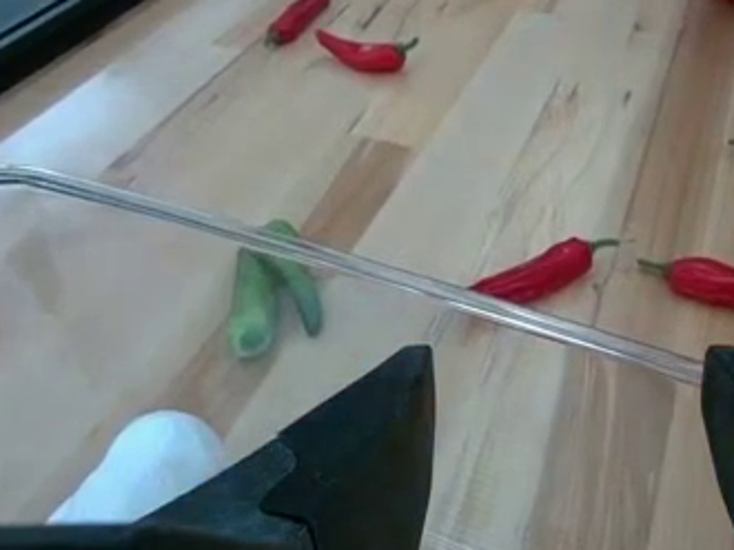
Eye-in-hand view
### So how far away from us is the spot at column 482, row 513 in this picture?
Somewhere near 0.204 m.

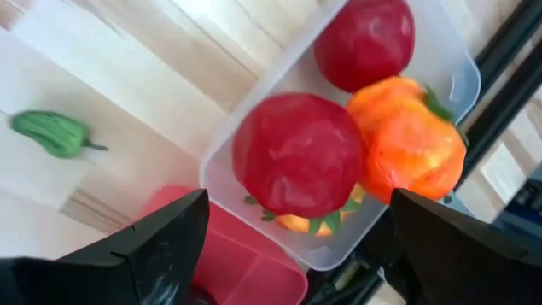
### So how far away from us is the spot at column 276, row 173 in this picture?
Somewhere near 0.130 m.

